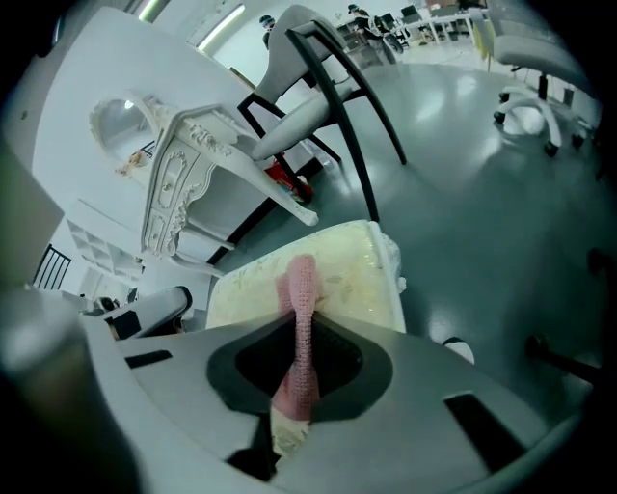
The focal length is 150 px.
Out of the point at 295,182 and the cloth near 299,289, which one is the farther away? Reply in plain English.
Farther: the point at 295,182

Looking at this photo, what's the depth of the seat near 352,280? Use centimetres. Reply in plain English.
10.9 cm, roughly.

How far off is the point at 229,269 from whoever took this picture? Use centimetres. Reply in plain English.
128.4 cm or so.

Say the depth of the point at 293,197. Use centimetres. Reply in plain English.
I'd say 88.9 cm.

Check which of the point at 354,301 and the point at 390,189 is farther from the camera. Reply in plain English.
The more distant is the point at 390,189.

In three-dimensional space, how far apart are the seat near 352,280 and the cloth near 299,289? Use centimetres. Reply in plain English.
Around 4.2 cm.

Work out how far the point at 291,372 is from the camera's viewpoint. Use centimetres. Reply in plain English.
Close to 8.5 cm.

Estimate depth: the point at 287,370. Use centimetres. Reply in plain English.
I'd say 8.5 cm.

